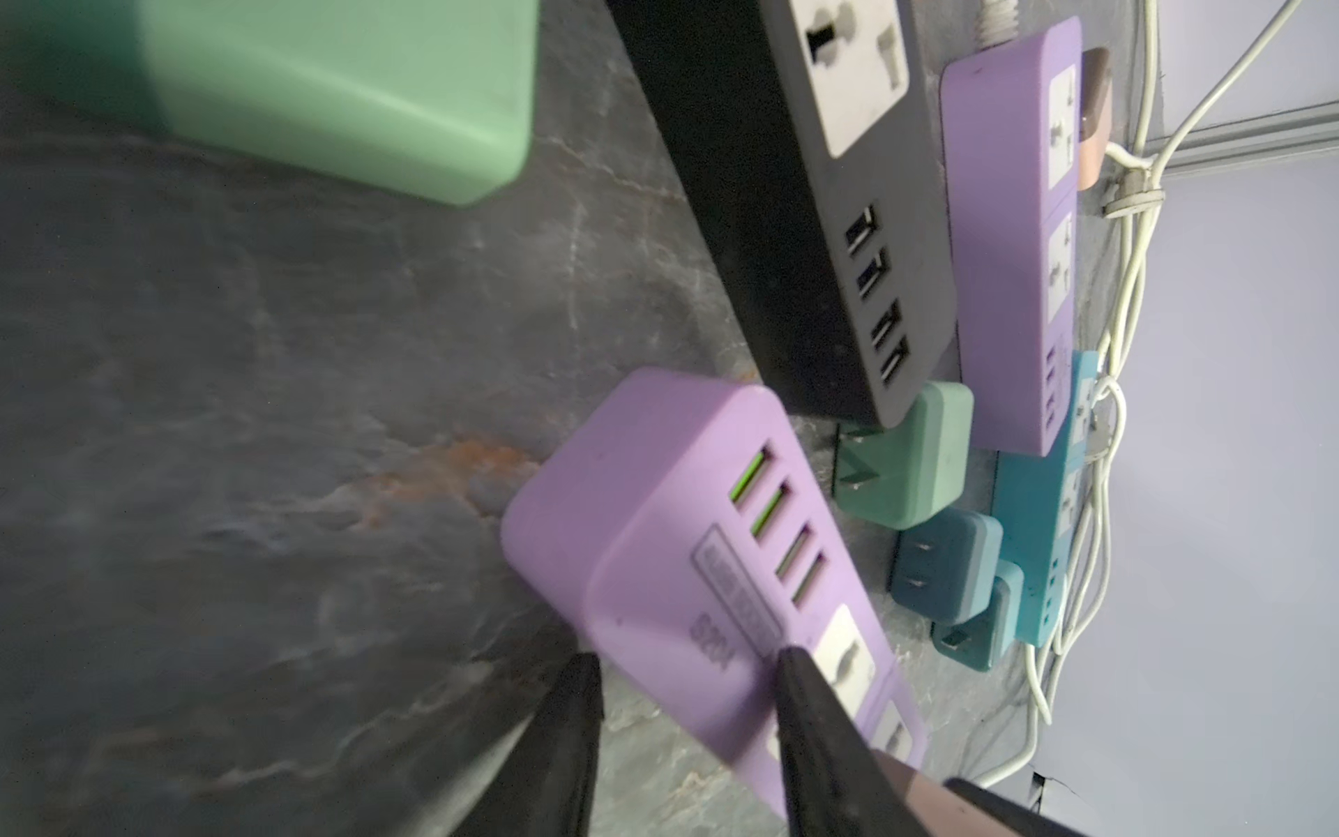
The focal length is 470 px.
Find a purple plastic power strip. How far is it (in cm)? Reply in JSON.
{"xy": [694, 579], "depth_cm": 7.6}
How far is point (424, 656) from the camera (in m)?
0.08
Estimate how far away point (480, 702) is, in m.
0.09
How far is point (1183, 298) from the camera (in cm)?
54.9
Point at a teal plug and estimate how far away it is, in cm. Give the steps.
Location: (978, 640)
Edges: (950, 658), (1022, 589)
Apparent span = √((1022 - 950)² + (658 - 589)²) = 100 px
Actual span ≈ 4.8 cm
Depth = focal length × actual span / apparent span = 470 × 4.8 / 100 = 22.6 cm
